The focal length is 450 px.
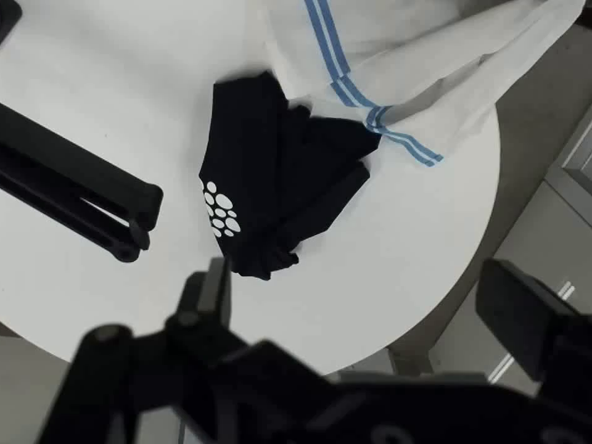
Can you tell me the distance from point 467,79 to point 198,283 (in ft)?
1.774

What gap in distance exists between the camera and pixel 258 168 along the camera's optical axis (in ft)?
2.081

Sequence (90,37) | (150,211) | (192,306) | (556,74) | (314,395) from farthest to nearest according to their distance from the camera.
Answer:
(556,74) > (90,37) > (150,211) > (192,306) > (314,395)

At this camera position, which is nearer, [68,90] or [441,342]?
[68,90]

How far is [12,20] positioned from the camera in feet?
1.760

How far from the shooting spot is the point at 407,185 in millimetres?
697

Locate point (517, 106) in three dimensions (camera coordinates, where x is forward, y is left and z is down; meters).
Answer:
(1.483, -0.698, -0.364)

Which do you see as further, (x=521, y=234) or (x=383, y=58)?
(x=521, y=234)

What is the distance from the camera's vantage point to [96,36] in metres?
0.558

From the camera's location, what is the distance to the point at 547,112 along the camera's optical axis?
4.926 feet

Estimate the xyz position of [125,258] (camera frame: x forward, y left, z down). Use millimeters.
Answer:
(436, 168, 36)

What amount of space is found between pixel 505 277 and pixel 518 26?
49.9 centimetres

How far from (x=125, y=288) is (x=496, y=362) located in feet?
4.851

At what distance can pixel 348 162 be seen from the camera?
0.649 m

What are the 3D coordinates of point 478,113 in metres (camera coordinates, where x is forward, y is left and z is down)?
(0.616, -0.240, -0.144)

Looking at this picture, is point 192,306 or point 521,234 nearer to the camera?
point 192,306

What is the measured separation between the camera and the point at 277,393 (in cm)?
8.5

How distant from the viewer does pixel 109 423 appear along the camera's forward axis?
0.081 metres

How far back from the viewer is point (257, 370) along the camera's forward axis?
0.091 meters

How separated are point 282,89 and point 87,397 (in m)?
0.546

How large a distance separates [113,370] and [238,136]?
53.8 centimetres

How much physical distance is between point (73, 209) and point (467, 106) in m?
0.490

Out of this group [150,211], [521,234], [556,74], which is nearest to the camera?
[150,211]
